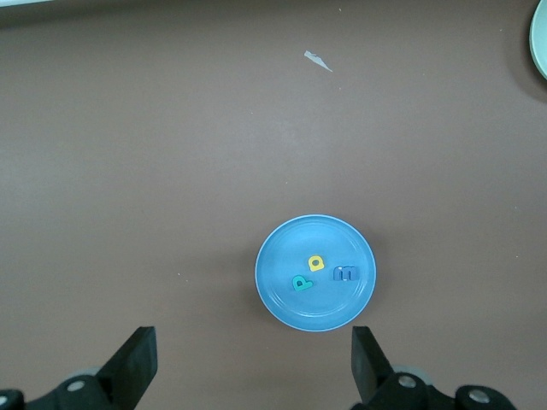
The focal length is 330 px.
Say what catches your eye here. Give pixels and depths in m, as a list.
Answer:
- blue plate (316, 238): 0.556 m

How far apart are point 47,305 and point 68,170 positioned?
247 millimetres

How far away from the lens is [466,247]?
55.3 cm

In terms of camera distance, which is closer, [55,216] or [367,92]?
[367,92]

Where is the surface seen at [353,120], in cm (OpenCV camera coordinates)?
(12.7, -14.6, 54.4)

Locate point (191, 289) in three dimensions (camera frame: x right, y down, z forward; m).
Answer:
(-0.149, 0.142, 0.578)

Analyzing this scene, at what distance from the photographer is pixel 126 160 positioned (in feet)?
1.85

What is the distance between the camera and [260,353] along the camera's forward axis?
1.911 feet

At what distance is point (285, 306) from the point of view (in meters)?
0.56

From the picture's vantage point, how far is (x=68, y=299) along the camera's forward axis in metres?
0.59

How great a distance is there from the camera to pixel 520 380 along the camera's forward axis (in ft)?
1.87

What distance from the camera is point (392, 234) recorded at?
557mm

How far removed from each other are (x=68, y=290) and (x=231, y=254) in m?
0.30

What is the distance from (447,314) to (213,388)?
43.1 cm

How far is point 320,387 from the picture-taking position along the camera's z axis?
0.58 meters

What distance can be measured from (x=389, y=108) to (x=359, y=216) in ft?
0.60

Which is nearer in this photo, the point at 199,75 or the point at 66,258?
the point at 199,75
